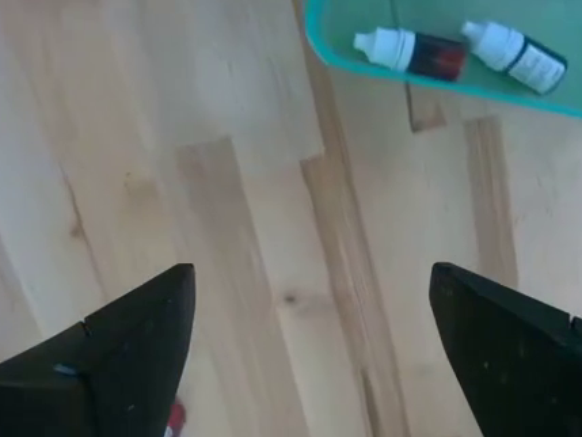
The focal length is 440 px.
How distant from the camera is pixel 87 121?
0.713ft

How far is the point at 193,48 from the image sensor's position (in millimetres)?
209

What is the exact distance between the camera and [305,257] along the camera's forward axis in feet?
0.776

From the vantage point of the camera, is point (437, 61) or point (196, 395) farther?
point (196, 395)

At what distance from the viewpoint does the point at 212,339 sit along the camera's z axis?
249mm

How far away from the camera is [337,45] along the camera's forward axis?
0.686 feet

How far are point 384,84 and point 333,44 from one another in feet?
0.103

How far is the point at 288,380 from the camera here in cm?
25.6

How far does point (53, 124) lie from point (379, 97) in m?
0.162

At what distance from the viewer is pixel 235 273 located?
0.239m

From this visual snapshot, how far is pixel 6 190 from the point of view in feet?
0.741

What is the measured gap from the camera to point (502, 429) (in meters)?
0.086

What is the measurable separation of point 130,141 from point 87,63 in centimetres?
4.2

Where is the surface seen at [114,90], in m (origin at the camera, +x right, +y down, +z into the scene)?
(-0.086, -0.063, 0.214)

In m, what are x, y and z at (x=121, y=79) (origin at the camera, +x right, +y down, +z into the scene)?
(-0.083, -0.068, 0.212)

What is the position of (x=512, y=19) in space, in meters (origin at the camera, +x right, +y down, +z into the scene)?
(0.103, -0.093, 0.206)

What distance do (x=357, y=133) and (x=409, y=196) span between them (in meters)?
0.042

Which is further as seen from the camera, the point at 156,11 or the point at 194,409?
the point at 194,409

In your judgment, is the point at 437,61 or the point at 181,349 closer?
the point at 181,349

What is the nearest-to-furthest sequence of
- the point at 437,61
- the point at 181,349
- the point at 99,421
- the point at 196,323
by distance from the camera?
1. the point at 99,421
2. the point at 181,349
3. the point at 437,61
4. the point at 196,323

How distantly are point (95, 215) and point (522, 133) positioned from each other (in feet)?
0.727

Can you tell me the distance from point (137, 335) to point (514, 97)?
0.211 metres

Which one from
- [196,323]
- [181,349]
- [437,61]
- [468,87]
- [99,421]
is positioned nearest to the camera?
[99,421]
